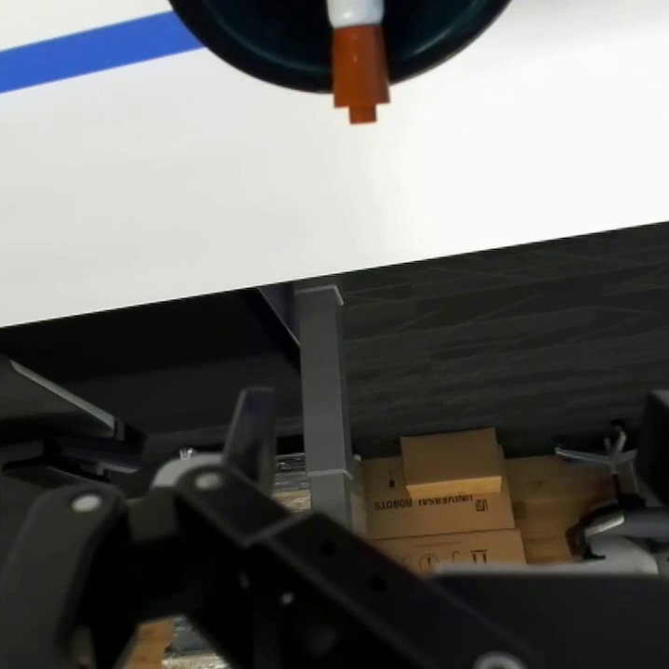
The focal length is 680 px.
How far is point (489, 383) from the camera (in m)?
3.307
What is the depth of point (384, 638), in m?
0.073
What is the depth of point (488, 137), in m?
0.391
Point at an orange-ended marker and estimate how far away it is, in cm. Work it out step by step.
Location: (360, 70)
Opposite edges: (332, 63), (386, 59)
Apparent size = √((386 - 332)² + (63 - 59)²) = 54 px
Actual size ≈ 1.6 cm
Distance = focal length · actual size / apparent size = 680 · 1.6 / 54 = 20.1 cm
